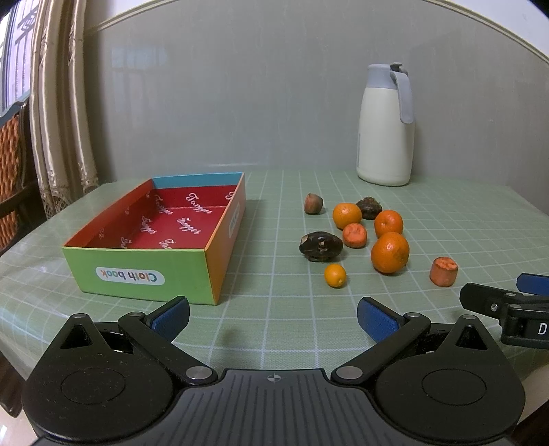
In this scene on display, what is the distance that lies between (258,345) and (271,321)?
1.14 inches

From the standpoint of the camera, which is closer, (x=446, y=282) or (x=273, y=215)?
(x=446, y=282)

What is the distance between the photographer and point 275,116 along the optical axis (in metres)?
0.58

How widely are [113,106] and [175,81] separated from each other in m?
0.22

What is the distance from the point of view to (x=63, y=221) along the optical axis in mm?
417

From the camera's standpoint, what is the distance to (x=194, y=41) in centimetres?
48.7

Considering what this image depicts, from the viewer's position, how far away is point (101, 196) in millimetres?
539

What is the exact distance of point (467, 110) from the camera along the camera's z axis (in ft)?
1.59

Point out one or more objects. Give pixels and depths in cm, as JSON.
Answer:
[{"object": "fruits", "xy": [357, 236], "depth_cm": 29.7}, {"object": "tiny kumquat", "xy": [335, 275], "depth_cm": 24.0}, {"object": "box", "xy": [137, 272], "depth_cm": 20.1}, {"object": "counter", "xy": [274, 308], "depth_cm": 22.6}]

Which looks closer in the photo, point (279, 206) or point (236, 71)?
point (279, 206)

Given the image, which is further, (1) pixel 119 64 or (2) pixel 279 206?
(1) pixel 119 64

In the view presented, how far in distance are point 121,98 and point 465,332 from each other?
836 mm

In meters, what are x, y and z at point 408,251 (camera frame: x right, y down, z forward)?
(0.138, 0.015, 0.240)

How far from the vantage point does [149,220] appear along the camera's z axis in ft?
1.28

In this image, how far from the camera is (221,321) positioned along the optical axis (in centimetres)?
21.0

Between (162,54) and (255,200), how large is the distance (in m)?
0.50

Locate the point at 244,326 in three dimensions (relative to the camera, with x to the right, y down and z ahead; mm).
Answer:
(-25, 75, 207)

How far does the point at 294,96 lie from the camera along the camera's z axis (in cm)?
54.7
